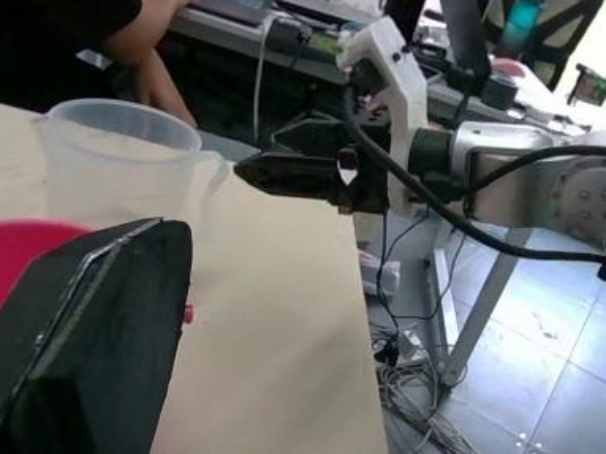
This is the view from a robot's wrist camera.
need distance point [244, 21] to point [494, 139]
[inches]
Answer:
Close to 32.1 inches.
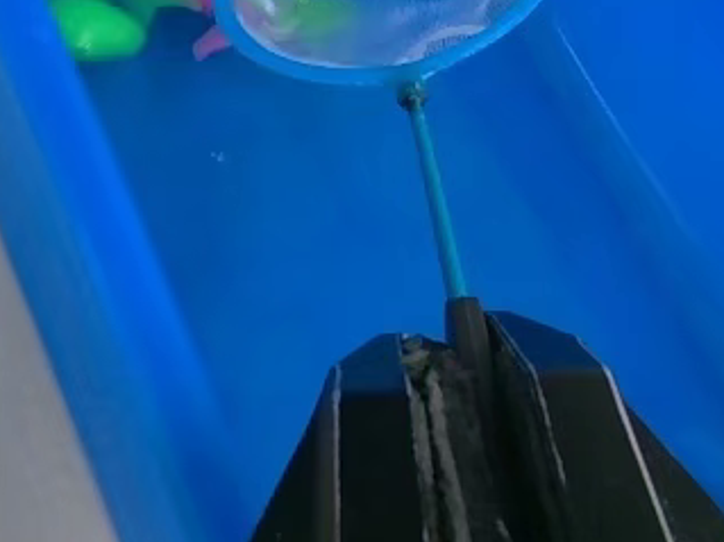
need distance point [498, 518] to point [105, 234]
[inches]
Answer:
Close to 3.5 inches.
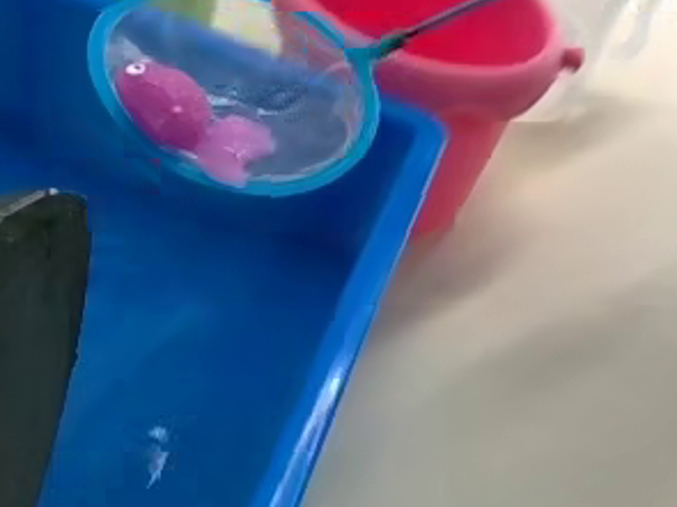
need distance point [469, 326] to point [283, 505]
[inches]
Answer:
Close to 6.5 inches.
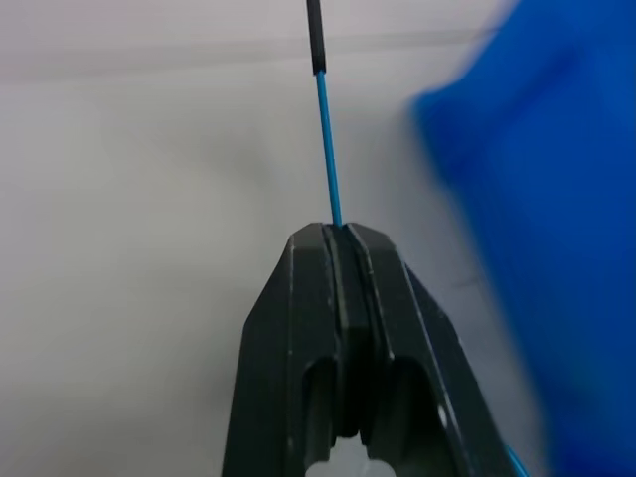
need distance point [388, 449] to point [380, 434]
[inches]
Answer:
Close to 0.1 inches.
